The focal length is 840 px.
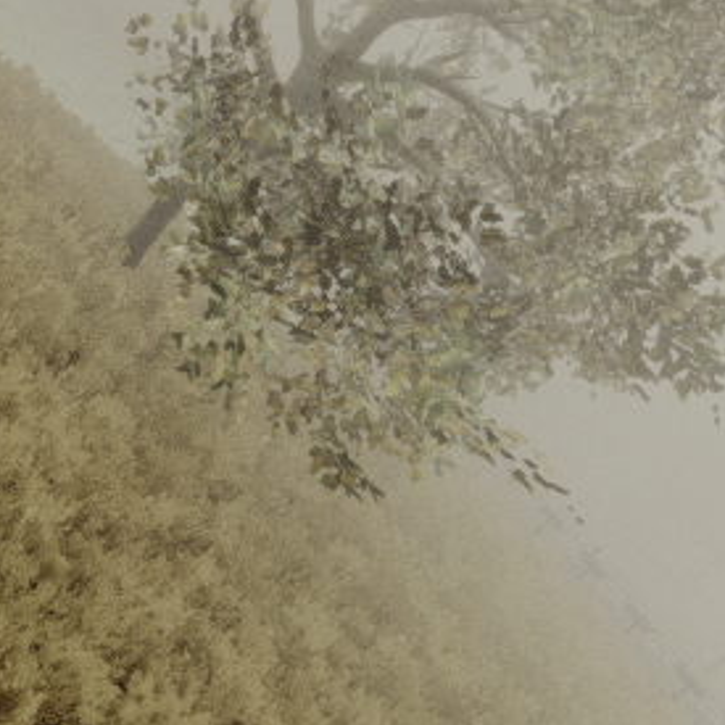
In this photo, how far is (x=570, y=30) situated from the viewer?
8870mm

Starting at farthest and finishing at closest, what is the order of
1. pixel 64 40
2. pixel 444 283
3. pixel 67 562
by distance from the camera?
pixel 64 40
pixel 444 283
pixel 67 562

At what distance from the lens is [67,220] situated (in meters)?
10.3

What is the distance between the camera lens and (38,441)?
5.78 meters

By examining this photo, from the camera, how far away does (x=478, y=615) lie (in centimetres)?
1217

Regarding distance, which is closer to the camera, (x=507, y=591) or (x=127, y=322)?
(x=127, y=322)

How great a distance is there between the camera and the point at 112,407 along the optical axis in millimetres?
7054

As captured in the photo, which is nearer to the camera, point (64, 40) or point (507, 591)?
point (507, 591)

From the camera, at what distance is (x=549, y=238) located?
8.27 m

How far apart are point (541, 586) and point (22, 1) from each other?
32.8 m

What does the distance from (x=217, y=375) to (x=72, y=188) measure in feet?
24.5

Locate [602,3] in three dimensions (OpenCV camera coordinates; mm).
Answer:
(2511, -3889, 9372)

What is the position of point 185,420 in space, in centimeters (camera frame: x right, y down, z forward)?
(-178, 56, 820)

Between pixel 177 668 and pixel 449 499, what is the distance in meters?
13.7

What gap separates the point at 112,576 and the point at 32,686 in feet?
4.02

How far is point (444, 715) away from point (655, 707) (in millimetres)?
12727

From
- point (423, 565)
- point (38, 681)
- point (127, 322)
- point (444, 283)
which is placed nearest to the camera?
point (38, 681)

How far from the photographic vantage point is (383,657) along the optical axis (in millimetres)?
8462

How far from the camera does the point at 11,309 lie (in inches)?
298

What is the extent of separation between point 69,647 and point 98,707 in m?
0.46

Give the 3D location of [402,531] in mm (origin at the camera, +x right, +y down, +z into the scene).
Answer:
(525, 2658, 13999)

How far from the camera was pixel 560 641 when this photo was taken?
16456 millimetres

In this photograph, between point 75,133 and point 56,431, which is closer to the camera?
point 56,431
